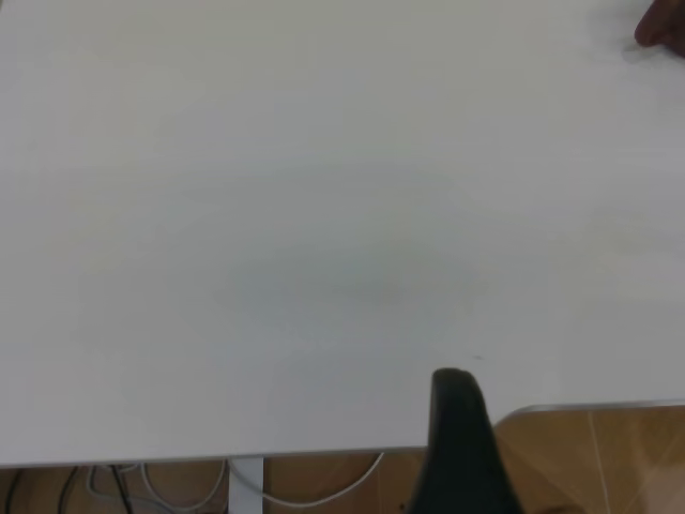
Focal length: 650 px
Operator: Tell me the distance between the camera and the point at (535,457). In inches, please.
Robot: 47.2in
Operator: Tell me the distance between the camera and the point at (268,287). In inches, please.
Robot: 19.6in
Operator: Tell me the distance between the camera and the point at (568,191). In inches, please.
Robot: 20.7in
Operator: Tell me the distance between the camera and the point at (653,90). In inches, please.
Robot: 22.3in
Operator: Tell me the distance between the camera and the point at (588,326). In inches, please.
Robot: 18.9in
